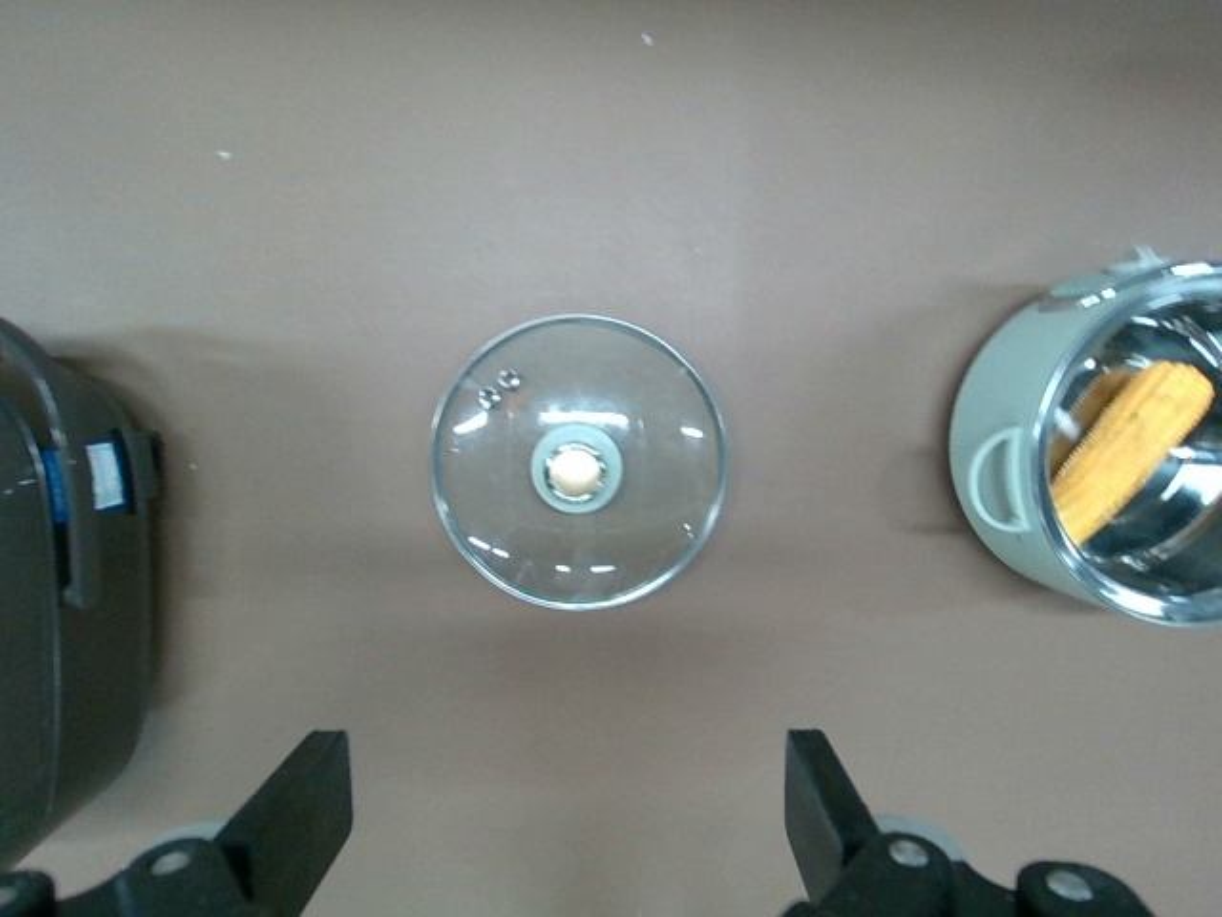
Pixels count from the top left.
1. check: width of the lid seen at (579, 434) < 100mm?
(A) Yes
(B) No
B
2. How far is the lid seen at (579, 434) from the corn seen at (1165, 400)?
(A) 793mm
(B) 433mm
B
